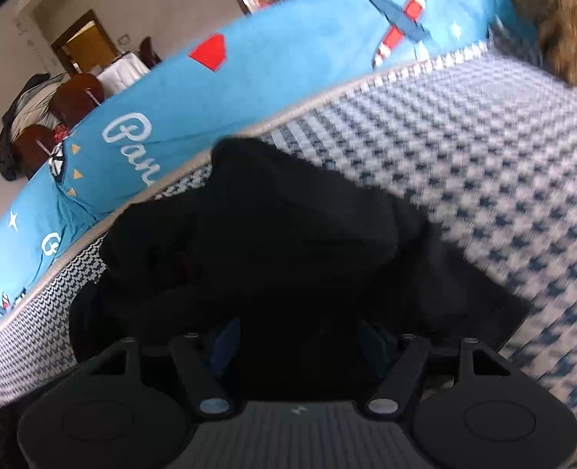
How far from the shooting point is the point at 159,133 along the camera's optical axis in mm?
393

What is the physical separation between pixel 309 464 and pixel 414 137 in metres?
0.290

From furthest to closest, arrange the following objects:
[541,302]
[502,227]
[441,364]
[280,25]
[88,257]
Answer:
1. [88,257]
2. [280,25]
3. [502,227]
4. [541,302]
5. [441,364]

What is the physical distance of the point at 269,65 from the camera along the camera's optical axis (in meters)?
0.373

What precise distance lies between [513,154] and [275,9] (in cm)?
38.0

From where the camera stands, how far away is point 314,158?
302mm

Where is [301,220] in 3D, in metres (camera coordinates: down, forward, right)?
(-0.008, 0.161, 0.007)

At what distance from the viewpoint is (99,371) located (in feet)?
0.211

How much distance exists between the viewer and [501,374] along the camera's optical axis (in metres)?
0.058

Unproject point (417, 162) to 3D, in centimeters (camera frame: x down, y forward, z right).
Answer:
(-6.7, 23.8, 11.7)

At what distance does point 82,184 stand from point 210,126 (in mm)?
252

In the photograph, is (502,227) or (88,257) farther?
(88,257)

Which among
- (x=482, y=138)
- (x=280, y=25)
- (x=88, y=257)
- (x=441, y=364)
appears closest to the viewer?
(x=441, y=364)

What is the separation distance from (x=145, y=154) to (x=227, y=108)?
0.487 ft

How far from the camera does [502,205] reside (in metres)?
0.175

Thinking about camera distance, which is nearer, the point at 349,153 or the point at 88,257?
the point at 349,153

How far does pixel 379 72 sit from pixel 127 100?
0.393 meters

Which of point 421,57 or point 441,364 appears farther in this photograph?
point 421,57

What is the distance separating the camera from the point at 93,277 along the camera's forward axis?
0.346m

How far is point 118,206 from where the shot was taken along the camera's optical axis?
1.408 ft

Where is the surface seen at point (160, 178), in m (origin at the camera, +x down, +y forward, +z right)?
(-0.092, 0.423, -0.205)

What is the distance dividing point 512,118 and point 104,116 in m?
0.560

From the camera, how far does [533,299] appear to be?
125 millimetres
